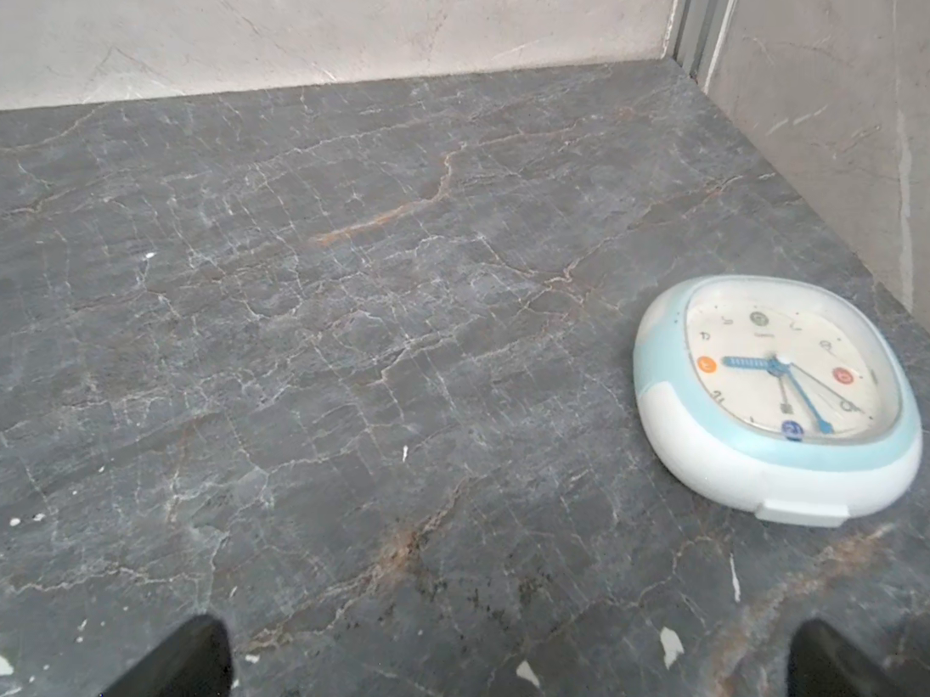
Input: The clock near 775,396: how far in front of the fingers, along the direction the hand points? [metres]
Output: It's 0.107 metres.
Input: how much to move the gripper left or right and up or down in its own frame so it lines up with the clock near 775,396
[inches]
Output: Shift 3.8 inches to the right and 1.0 inches down.
